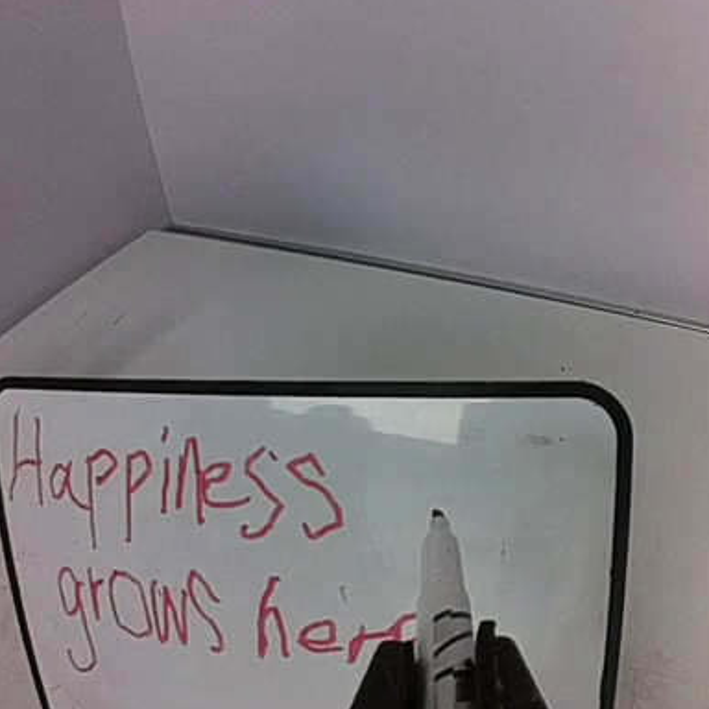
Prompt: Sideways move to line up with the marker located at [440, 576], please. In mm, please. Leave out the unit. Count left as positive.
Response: 3

